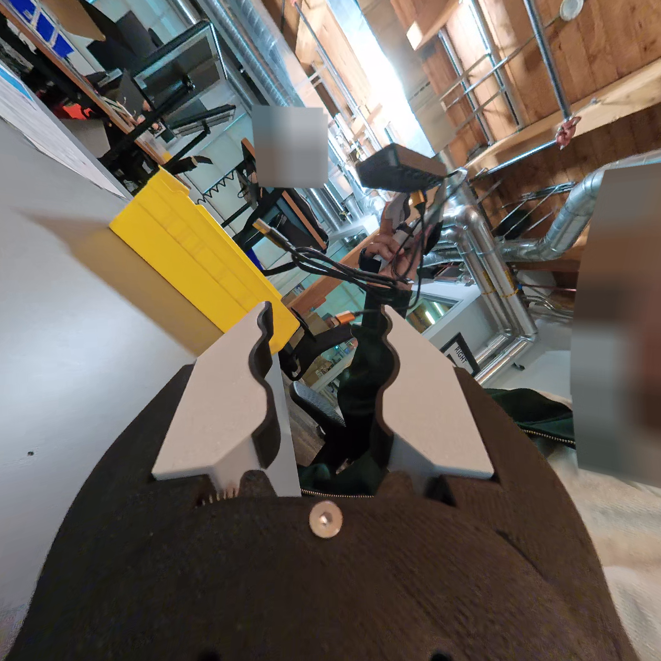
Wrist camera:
Q: From where this photo was taken, how far away is the spot at x=107, y=102 (cm)?
A: 270.5
Q: If you measured straight from the spot at x=378, y=476 to the spot at x=32, y=543 with a ruler, what would you get (cm)?
A: 35.6
Q: Find the depth of the spot at x=168, y=605. Use cm.
A: 4.1
Q: depth of the spot at x=378, y=476
Use cm.
A: 38.1
Q: Does the camera see the spot at x=284, y=416 at a greater distance than the spot at x=13, y=379? True or false?
A: true
Q: Which is closer to where the photo was taken from, the spot at x=32, y=543 or the spot at x=241, y=465?
A: spot at x=241, y=465
